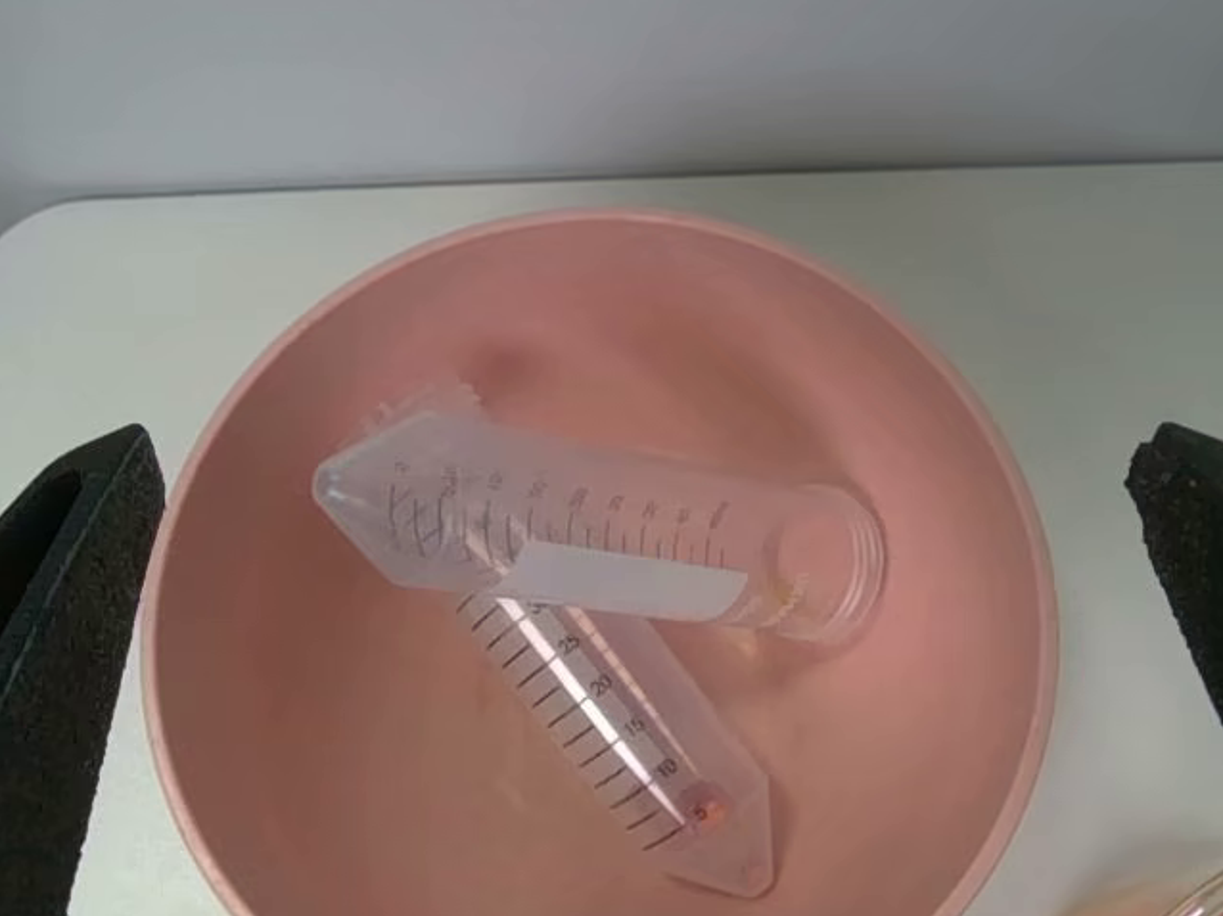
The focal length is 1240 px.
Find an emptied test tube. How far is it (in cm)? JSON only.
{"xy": [652, 755], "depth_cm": 22.6}
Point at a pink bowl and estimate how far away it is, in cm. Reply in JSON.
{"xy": [415, 861], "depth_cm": 24.0}
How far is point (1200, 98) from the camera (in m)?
0.293
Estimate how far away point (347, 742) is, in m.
0.248
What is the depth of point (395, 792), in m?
0.250
